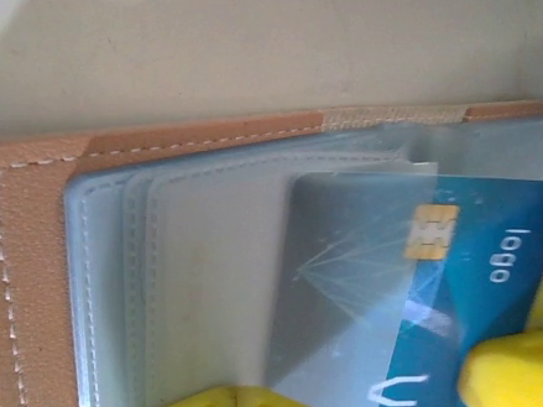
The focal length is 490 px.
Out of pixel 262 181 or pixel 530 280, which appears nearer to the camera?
pixel 262 181

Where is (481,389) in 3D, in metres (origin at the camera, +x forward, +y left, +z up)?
(0.103, -0.044, -0.039)

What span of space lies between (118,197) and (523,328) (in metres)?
0.09

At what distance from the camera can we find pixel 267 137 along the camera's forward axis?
0.264 feet

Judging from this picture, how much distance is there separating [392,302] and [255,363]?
0.098ft

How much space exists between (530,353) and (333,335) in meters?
0.04

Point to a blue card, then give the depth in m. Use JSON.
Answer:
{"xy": [475, 269], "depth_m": 0.097}

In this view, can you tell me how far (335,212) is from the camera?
0.293 ft

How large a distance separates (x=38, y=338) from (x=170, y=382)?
0.03 m

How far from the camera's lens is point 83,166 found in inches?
2.37

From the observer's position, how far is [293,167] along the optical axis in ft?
0.27

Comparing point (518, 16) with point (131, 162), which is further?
point (518, 16)

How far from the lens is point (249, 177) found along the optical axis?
7.7 cm

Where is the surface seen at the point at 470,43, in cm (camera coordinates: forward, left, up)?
(11.2, -4.3, 3.5)

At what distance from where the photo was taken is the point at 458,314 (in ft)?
0.33

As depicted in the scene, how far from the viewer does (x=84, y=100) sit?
62 millimetres

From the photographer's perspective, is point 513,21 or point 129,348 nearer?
point 129,348

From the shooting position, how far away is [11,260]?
58mm
